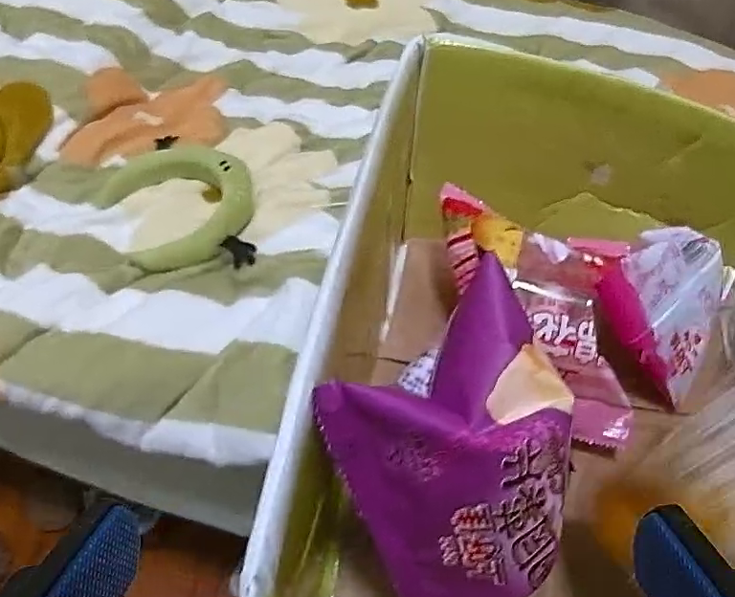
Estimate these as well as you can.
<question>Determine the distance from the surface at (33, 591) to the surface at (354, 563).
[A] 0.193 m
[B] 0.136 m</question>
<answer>[A]</answer>
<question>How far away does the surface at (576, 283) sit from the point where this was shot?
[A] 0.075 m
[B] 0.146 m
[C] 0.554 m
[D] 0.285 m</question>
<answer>[D]</answer>
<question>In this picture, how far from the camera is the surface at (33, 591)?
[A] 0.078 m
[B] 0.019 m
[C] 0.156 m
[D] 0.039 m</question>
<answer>[A]</answer>
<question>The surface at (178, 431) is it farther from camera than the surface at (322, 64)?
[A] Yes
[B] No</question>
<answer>[B]</answer>
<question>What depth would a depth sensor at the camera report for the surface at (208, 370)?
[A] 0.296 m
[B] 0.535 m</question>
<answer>[B]</answer>
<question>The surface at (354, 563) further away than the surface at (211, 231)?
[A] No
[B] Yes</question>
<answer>[A]</answer>
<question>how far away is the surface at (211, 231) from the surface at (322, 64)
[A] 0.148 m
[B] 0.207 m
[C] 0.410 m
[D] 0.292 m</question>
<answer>[C]</answer>
